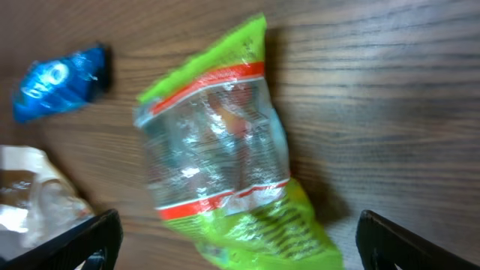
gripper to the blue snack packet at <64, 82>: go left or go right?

Going by the photo, left.

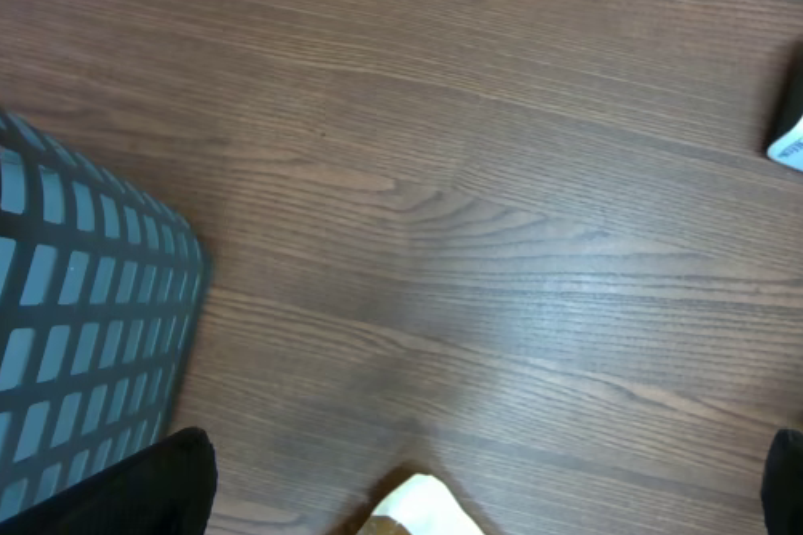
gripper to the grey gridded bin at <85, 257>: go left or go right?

Going by the photo, left.

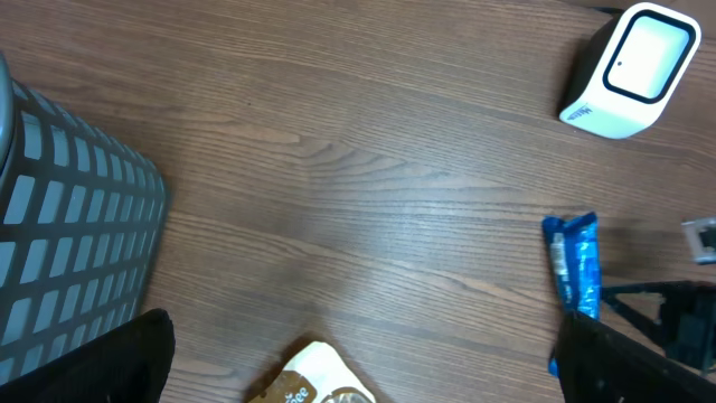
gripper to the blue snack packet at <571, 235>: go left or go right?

Going by the photo, right.

